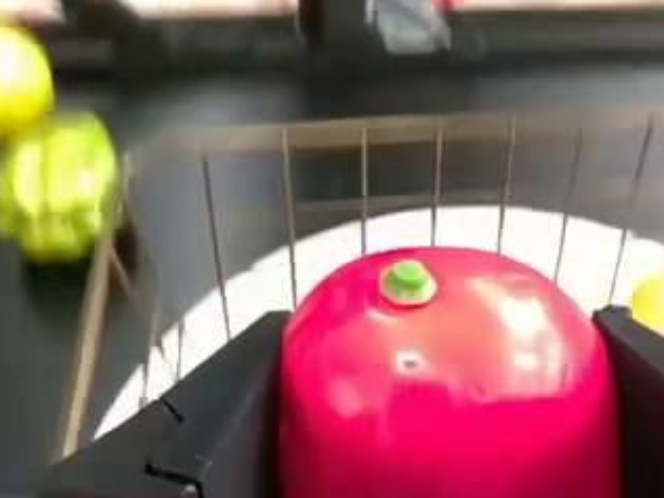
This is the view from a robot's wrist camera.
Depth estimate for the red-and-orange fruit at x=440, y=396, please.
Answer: That's 7.5 cm.
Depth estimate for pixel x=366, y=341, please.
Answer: That's 8.1 cm.
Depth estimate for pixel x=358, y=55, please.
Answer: That's 51.6 cm.
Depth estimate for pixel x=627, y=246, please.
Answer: That's 37.3 cm.
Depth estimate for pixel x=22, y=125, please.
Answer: That's 42.3 cm.
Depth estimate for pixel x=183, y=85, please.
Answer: That's 49.5 cm.
